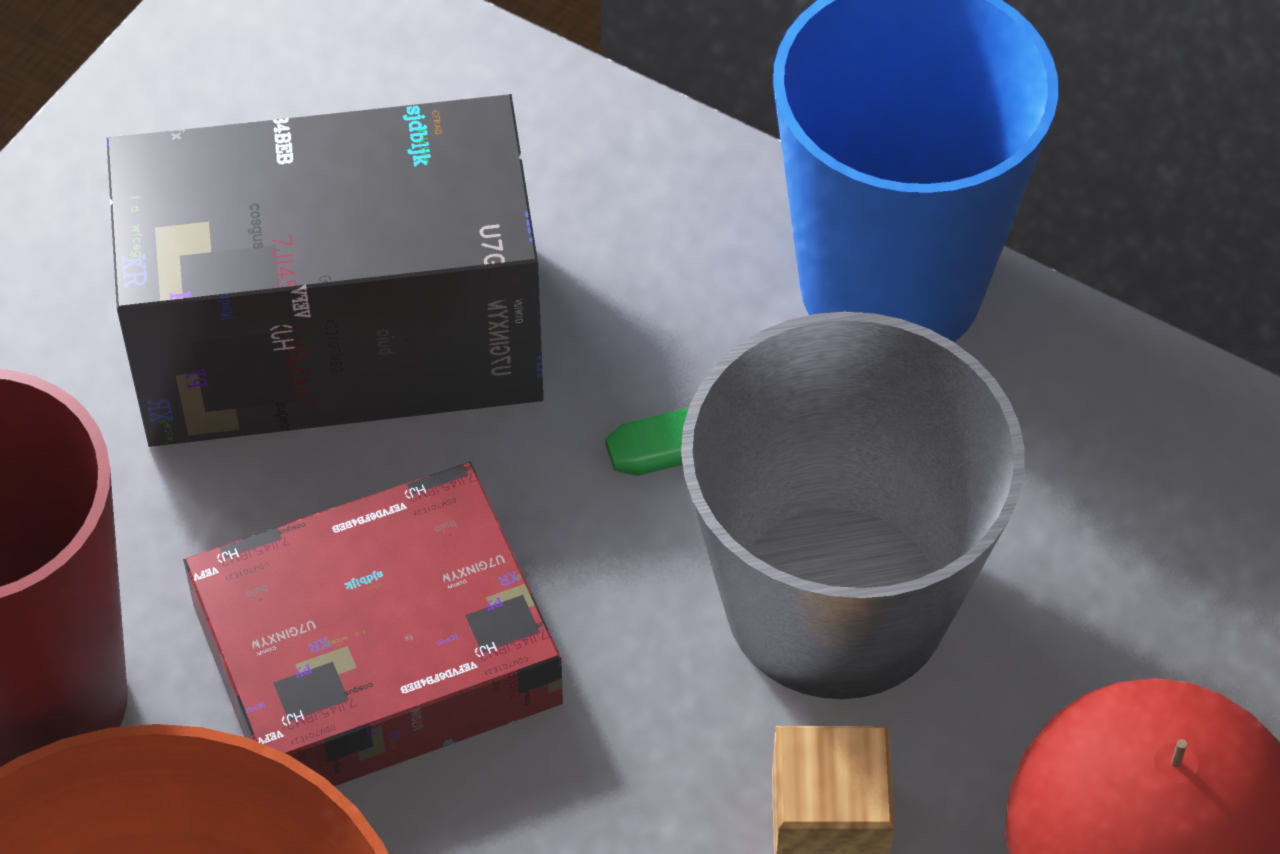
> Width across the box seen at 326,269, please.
11.8 cm
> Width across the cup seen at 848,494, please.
8.9 cm
